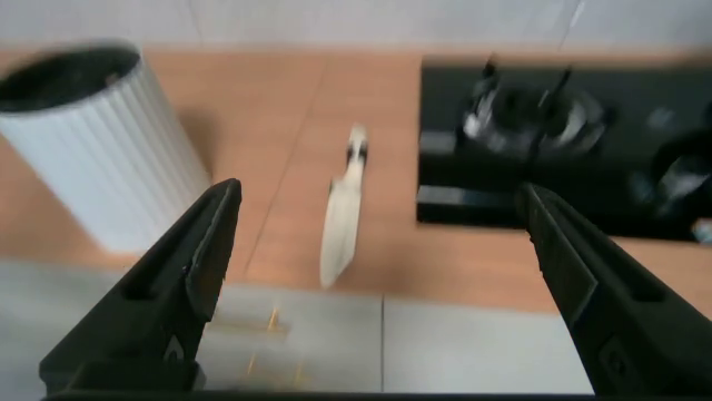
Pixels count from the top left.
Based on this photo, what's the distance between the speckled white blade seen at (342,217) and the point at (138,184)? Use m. 0.221 meters
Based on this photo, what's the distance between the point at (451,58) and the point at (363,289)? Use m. 0.528 meters
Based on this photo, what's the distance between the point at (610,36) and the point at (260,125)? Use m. 0.688 meters
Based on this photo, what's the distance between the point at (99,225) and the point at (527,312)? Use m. 0.446 meters
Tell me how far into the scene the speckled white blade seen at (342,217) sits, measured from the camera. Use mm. 445 millimeters
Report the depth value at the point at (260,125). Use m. 0.598 meters
